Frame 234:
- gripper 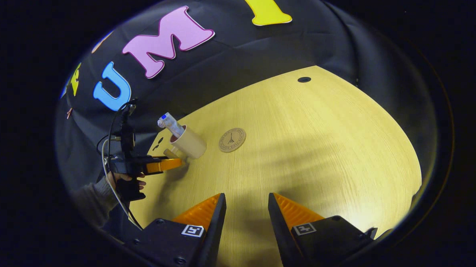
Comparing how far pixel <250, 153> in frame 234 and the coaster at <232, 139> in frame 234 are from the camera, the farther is the coaster at <232, 139> in frame 234.
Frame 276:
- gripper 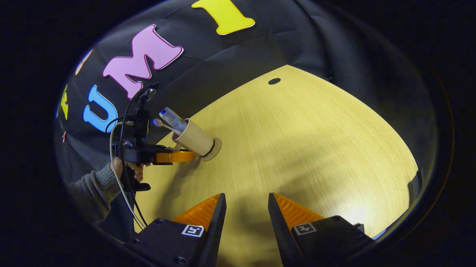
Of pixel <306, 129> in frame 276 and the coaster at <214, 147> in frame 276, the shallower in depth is pixel <306, 129> in frame 276.
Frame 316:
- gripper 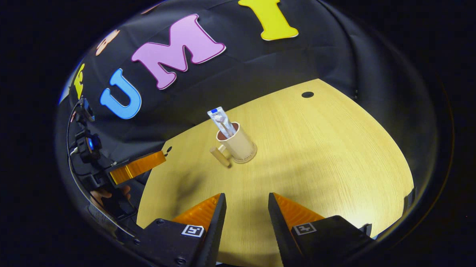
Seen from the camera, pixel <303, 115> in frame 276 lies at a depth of 26.1 centimetres.
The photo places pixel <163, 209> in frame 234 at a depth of 29.3 centimetres.
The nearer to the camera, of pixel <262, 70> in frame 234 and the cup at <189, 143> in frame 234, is the cup at <189, 143> in frame 234.
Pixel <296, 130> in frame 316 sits 35.0 centimetres from the camera.
